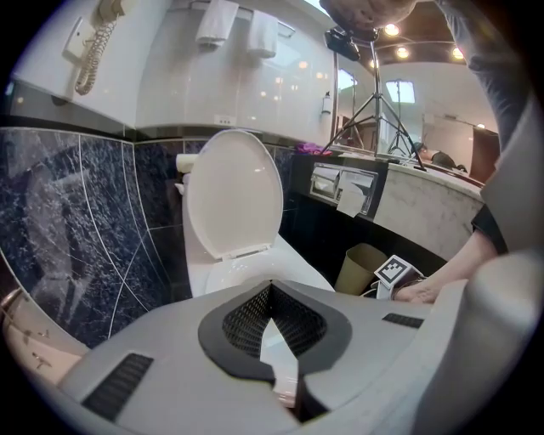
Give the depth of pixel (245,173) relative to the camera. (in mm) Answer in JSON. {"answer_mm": 445}
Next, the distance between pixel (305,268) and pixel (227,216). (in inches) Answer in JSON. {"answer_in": 13.1}
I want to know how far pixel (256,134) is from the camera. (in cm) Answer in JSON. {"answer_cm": 59.5}
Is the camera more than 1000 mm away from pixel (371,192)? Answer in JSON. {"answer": false}
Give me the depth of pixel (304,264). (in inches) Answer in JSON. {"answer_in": 17.9}
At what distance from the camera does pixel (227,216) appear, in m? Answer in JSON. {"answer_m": 0.435}
